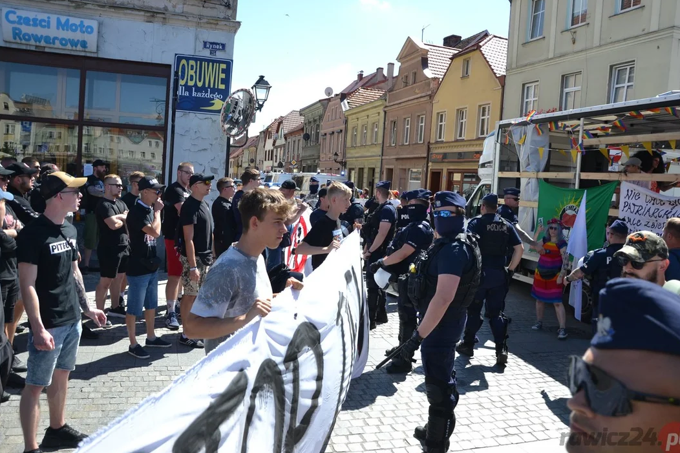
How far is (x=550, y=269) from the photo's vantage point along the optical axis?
7677 millimetres

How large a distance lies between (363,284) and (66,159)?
312 inches

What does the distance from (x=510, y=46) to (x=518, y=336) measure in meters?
19.1

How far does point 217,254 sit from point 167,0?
233 inches

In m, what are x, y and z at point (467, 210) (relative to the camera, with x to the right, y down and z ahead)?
(3.12, -0.38, 12.45)

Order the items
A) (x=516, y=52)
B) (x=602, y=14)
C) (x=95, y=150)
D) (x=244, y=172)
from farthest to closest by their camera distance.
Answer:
(x=516, y=52)
(x=602, y=14)
(x=95, y=150)
(x=244, y=172)

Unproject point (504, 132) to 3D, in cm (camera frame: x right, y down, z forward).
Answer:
(341, -196, 1056)

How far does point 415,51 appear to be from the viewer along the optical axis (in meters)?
32.7

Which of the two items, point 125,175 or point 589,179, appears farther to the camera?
point 125,175

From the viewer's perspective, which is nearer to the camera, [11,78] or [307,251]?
[307,251]

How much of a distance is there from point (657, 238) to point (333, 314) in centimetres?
237

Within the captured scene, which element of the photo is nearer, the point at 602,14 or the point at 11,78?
the point at 11,78

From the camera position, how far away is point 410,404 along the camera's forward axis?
4818 mm

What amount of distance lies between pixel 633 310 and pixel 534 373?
5.30 metres

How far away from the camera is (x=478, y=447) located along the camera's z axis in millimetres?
4050

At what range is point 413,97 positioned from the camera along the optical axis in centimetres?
3282

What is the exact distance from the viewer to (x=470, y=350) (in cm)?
632

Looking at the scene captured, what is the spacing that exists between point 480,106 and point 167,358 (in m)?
23.5

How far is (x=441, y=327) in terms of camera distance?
12.3 feet

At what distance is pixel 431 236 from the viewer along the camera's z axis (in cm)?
607

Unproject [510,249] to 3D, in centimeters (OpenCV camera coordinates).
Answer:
(234, 31, 696)

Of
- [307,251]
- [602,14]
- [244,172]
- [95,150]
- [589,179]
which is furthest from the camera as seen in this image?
[602,14]

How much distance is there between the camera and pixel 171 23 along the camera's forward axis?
10102 mm
